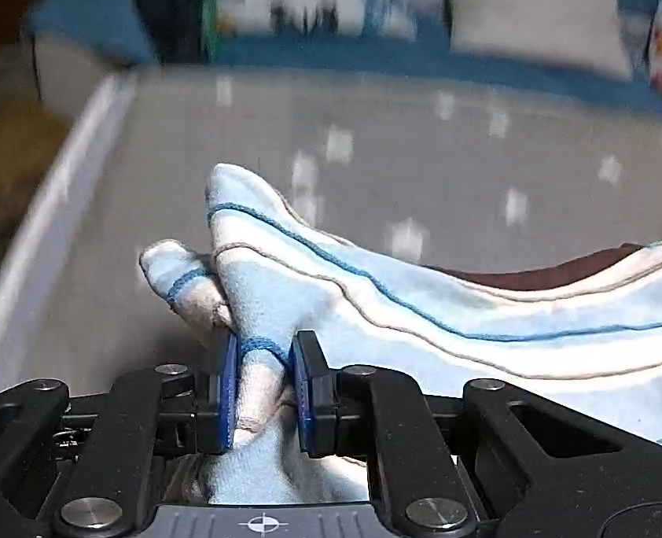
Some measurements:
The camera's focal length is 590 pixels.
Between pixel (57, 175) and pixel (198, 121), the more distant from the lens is pixel (198, 121).
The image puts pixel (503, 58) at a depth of 1533 millimetres.
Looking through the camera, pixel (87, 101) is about 1102 millimetres away.
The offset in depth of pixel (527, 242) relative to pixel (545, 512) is 323 millimetres.
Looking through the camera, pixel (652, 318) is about 216 millimetres away.
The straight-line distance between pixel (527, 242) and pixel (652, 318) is 175 millimetres.
